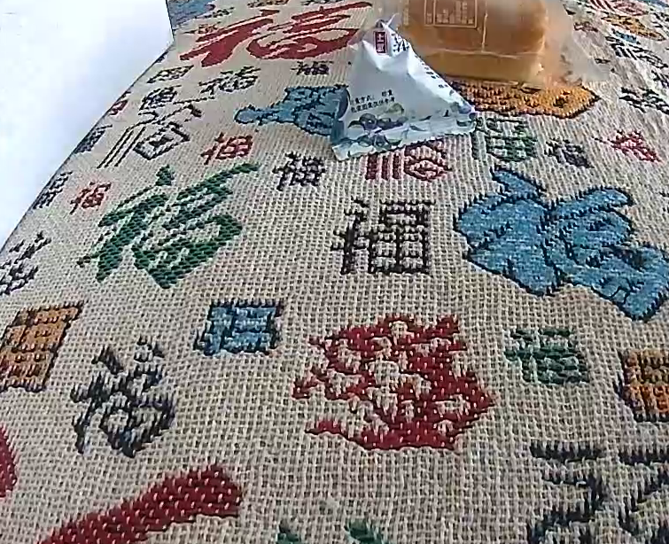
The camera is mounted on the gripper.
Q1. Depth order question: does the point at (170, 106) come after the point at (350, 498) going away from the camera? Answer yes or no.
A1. Yes.

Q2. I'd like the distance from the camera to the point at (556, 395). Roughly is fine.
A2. The depth is 0.13 m.

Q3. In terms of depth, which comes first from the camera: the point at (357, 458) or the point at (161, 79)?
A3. The point at (357, 458), by the look of it.

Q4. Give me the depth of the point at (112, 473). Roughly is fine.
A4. About 0.12 m from the camera.

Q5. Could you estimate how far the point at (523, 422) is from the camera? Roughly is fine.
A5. Estimated at 0.12 m.

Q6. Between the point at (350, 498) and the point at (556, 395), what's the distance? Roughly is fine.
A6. Around 0.06 m.

